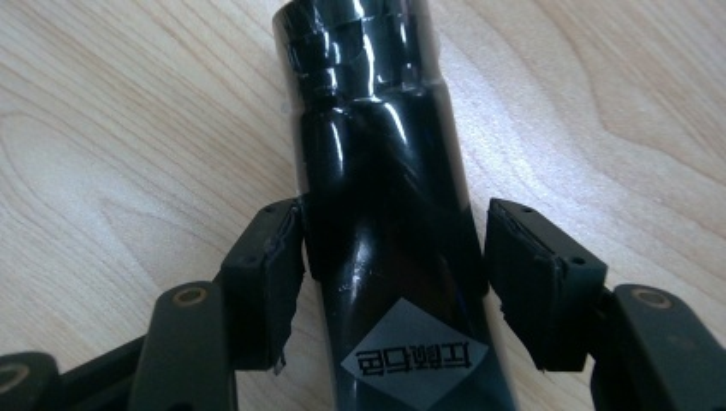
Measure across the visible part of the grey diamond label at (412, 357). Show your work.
True size ≈ 2.2 cm
Opposite edges: (368, 332), (458, 384)
Apparent size = sqrt((458 - 368)^2 + (384 - 332)^2) = 104 px
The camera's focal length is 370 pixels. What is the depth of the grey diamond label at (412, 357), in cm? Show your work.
Distance = focal length * true size / apparent size = 370 * 2.2 / 104 = 7.8 cm
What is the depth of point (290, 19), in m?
0.076
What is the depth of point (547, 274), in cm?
7.0
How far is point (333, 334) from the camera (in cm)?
8.2
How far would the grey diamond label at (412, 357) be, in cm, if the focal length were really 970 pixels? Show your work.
Distance = focal length * true size / apparent size = 970 * 2.2 / 104 = 20.5 cm
